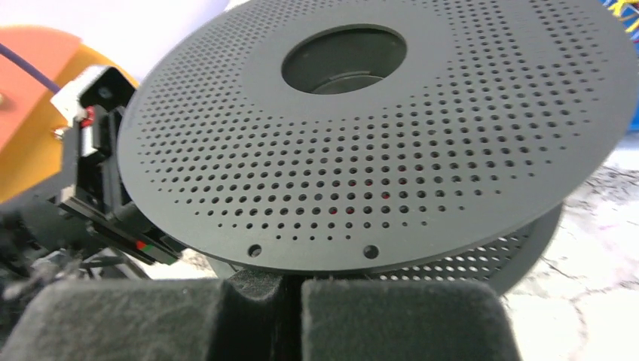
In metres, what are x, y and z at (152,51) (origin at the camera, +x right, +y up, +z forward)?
(-0.327, 0.255, 0.628)

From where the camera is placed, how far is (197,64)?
149 mm

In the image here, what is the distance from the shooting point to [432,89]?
104 mm

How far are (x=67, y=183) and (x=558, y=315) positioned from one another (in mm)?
310

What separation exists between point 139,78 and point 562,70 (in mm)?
696

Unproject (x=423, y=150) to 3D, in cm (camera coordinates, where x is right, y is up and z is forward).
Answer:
(2.8, 0.9, 9.0)

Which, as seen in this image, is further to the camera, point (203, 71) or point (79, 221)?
point (79, 221)

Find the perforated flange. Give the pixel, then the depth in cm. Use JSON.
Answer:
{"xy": [452, 113], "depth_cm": 9.6}

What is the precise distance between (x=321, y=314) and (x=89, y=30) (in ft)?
2.31

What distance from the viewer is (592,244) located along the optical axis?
224 mm

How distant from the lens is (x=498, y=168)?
0.268 feet

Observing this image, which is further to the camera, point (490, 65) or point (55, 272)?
point (55, 272)

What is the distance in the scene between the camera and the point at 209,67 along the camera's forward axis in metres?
0.14

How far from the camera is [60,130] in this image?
39.5cm

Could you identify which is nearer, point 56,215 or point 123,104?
point 56,215

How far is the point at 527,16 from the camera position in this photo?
0.385 ft

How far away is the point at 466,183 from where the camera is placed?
0.266ft

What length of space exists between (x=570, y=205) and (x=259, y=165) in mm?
247
